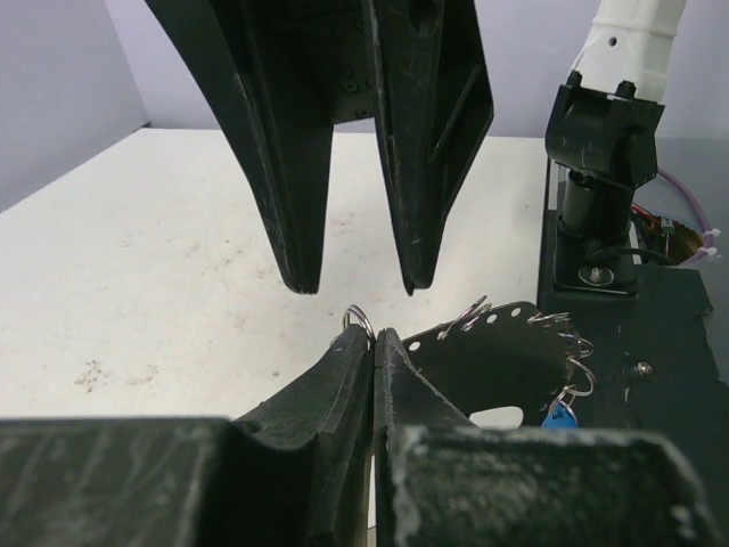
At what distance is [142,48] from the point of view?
2.888 ft

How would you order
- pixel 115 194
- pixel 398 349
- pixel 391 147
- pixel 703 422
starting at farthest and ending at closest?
pixel 115 194
pixel 703 422
pixel 391 147
pixel 398 349

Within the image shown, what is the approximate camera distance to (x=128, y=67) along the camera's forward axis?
2.958 ft

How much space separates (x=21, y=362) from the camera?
44.3 cm

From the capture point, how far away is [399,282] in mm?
471

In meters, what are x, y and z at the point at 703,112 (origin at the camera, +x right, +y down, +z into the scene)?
(0.469, -0.223, 0.653)

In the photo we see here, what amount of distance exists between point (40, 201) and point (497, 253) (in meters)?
0.629

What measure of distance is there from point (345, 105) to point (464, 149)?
0.167 feet

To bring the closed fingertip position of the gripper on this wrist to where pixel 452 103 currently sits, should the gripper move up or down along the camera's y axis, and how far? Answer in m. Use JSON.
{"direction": "up", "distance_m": 0.075}

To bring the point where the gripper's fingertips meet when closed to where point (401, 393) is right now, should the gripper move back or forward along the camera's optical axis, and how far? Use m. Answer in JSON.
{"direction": "back", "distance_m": 0.059}

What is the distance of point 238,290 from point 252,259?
5.0cm

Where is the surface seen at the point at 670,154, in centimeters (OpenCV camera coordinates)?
(39.9, -15.5, 61.9)

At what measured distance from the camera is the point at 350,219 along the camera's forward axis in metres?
0.573

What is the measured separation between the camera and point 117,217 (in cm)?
64.1

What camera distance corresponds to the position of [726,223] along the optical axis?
0.486 metres

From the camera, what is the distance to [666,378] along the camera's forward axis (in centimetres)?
34.5

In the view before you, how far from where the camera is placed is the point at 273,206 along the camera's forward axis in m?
0.159

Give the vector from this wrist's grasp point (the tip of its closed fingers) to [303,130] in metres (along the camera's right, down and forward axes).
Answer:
(-0.024, -0.068, 0.024)

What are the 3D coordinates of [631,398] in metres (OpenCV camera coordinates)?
(0.189, 0.088, 0.336)

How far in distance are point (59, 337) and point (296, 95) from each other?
408 mm

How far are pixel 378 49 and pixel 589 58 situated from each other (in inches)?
12.75

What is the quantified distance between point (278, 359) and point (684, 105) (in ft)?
2.114

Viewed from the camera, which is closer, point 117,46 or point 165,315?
point 165,315

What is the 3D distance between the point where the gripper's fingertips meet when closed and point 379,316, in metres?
0.289

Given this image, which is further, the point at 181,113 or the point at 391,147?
the point at 181,113

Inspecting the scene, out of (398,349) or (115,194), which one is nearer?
(398,349)

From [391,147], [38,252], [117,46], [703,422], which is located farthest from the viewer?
[117,46]
